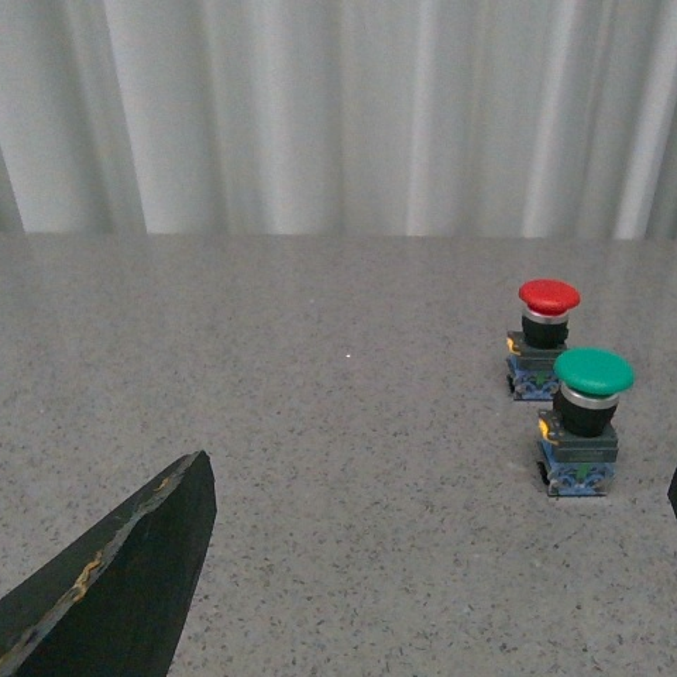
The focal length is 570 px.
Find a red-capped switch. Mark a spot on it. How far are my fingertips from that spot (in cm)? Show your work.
Where the fingertips would meet: pixel (432, 465), depth ≈ 10.2 cm
Red-capped switch: pixel (547, 296), depth ≈ 34.9 cm
Forward = object depth − fingertip depth = 34.9 − 10.2 = 24.7 cm
Right of the fingertips ≈ 9.3 cm
Down from the fingertips ≈ -5.2 cm
Distance = √(forward² + right² + down²) = √(24.7² + 9.3² + (-5.2)²) = 26.9 cm
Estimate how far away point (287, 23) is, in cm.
57.4
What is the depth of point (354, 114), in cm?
64.2
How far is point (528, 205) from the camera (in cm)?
66.7
